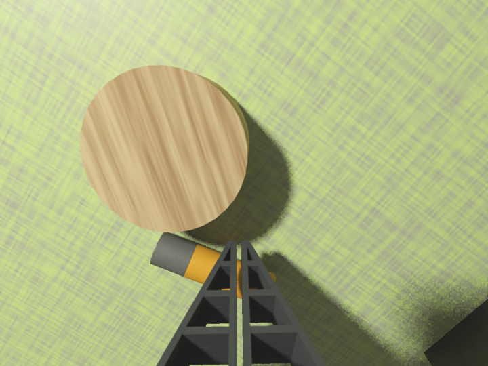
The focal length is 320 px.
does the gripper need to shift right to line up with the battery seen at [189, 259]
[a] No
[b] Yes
[a] No

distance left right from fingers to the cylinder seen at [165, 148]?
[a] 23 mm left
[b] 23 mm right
[a] 23 mm left

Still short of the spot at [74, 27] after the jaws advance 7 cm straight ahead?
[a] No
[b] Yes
[a] No

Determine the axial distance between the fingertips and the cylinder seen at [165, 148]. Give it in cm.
0.8 cm

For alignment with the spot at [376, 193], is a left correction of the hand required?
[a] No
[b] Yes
[a] No

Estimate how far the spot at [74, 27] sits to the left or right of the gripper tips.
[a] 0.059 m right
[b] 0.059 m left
[b] 0.059 m left

